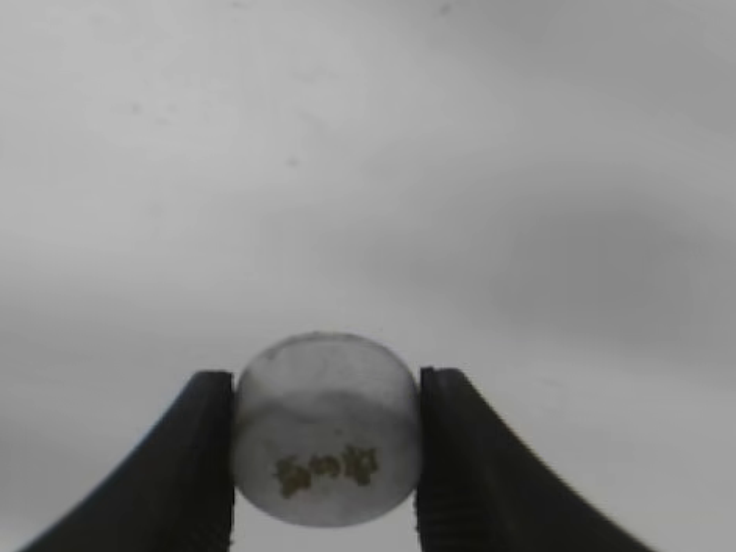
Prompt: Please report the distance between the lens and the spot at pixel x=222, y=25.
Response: Roughly 220 millimeters.

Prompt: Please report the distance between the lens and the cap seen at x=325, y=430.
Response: Roughly 107 millimeters.

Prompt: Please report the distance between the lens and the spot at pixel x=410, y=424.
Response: Roughly 110 millimeters.

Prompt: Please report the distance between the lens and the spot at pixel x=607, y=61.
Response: Roughly 231 millimeters.

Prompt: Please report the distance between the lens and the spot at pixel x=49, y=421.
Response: Roughly 266 millimeters.

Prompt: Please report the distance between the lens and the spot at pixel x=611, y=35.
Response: Roughly 229 millimeters.

